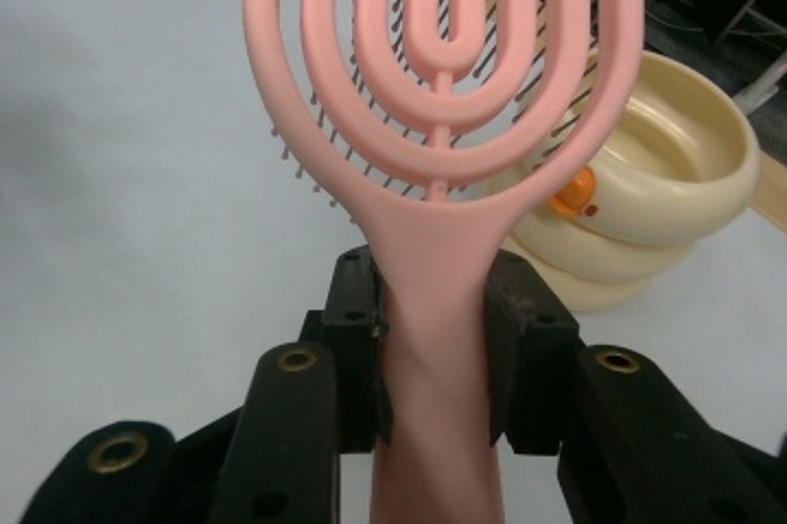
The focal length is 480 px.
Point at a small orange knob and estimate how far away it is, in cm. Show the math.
Pixel: (571, 201)
Edges: (559, 212), (593, 179)
Span in pixels = √((593 − 559)² + (212 − 179)²) = 47 px
True span ≈ 1.8 cm
Distance = focal length × true span ÷ span in pixels = 480 × 1.8 ÷ 47 = 18.4 cm
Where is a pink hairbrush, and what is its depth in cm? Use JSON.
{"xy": [418, 38], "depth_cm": 7.1}
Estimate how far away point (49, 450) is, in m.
0.193
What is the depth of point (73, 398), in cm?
20.4
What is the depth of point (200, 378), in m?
0.215
